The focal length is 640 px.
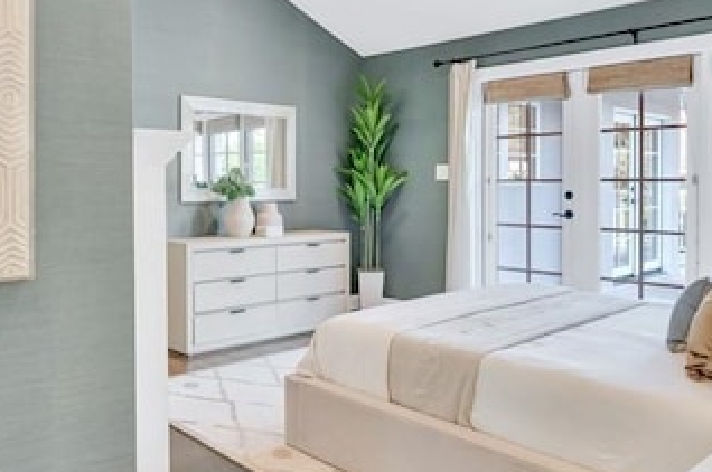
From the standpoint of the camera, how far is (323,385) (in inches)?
105

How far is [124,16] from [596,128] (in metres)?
3.36

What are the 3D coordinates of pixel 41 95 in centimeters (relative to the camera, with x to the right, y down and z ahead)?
(-92, -42, 180)

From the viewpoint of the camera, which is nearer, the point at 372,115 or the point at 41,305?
the point at 41,305

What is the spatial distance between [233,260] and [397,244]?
1704mm

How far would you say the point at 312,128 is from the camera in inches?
209

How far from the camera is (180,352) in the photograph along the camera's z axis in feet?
14.0

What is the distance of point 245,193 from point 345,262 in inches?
40.3

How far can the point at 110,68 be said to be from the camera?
1950mm

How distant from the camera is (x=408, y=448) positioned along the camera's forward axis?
2342mm

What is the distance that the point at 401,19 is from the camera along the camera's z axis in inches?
192

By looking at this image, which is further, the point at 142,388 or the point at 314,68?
the point at 314,68

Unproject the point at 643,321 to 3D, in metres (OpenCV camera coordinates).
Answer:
(1.17, 0.34, 2.68)

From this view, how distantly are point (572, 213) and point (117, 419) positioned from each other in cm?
346

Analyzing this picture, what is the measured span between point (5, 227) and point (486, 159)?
12.6ft

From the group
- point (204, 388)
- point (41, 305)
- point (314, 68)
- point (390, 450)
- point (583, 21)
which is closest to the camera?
point (41, 305)

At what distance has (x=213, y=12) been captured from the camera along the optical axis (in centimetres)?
462

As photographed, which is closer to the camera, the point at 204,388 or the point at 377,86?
the point at 204,388

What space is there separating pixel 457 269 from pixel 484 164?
2.76 feet

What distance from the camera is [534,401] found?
2.03m

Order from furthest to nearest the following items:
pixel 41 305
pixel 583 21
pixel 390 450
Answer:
pixel 583 21 → pixel 390 450 → pixel 41 305

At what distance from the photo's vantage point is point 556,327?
2.53 meters

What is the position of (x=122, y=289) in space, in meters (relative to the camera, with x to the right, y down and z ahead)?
(-0.76, 0.17, 2.02)
